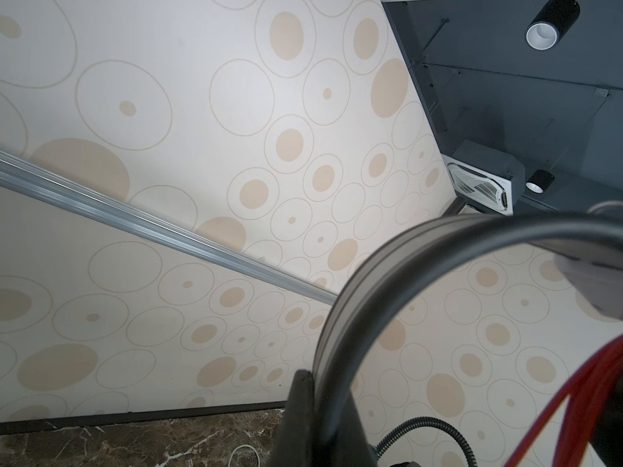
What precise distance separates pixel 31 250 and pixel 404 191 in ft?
2.555

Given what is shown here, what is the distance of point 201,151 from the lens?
0.431m

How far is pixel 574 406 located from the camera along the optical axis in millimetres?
115

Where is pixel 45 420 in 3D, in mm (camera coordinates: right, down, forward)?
(-502, 331, 506)

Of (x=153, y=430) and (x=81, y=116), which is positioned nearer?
(x=81, y=116)

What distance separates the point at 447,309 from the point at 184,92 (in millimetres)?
884

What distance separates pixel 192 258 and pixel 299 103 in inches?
13.56

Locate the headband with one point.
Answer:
(351, 291)

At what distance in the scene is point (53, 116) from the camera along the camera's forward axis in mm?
327

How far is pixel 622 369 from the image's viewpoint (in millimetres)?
108

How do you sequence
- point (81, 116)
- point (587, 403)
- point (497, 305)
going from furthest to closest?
point (497, 305)
point (81, 116)
point (587, 403)

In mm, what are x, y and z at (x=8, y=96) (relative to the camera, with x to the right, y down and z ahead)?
(-340, -144, 302)

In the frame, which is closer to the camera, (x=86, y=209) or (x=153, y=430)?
(x=86, y=209)

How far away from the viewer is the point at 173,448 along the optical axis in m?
0.597

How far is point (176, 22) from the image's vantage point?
0.340 metres

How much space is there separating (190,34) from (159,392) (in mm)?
711

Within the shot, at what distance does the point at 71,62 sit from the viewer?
12.29 inches

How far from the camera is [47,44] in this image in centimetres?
29.7
